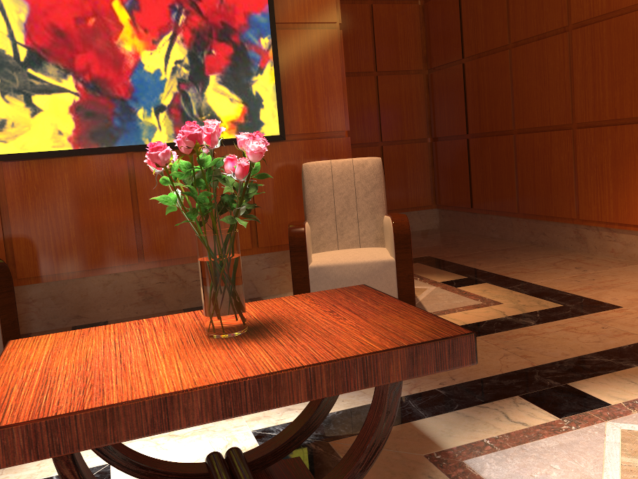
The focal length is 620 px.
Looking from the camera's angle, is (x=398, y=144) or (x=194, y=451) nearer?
(x=194, y=451)

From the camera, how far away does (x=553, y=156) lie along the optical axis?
17.7 ft

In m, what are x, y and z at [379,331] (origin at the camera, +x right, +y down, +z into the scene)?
(0.16, 0.24, 1.66)

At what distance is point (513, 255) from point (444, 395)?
3.13 m

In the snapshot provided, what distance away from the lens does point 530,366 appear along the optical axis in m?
2.78

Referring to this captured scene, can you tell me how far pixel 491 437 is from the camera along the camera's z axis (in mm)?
2165

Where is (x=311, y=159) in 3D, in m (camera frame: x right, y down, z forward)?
(-0.05, -0.59, 4.60)

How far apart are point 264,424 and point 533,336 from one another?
1.52m

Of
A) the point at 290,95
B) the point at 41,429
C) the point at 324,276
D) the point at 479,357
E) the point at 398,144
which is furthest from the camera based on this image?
the point at 398,144

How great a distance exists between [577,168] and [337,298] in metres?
3.81

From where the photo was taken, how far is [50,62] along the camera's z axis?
391 cm

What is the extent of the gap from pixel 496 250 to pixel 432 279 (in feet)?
4.21

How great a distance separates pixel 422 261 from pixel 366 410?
3.12 meters

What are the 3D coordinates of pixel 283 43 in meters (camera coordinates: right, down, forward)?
(-0.25, -1.42, 4.44)

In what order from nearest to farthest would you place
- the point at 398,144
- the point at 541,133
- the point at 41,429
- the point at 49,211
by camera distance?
the point at 41,429 < the point at 49,211 < the point at 541,133 < the point at 398,144

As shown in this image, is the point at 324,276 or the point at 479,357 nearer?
the point at 479,357

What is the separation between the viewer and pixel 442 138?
23.5 ft

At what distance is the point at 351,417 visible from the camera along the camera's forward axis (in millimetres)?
2418

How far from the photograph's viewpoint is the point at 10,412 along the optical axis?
1.32 m

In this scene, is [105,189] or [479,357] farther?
[105,189]

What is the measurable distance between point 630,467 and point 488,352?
44.6 inches

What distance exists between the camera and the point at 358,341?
159 centimetres

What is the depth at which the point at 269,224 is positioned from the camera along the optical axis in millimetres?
4551
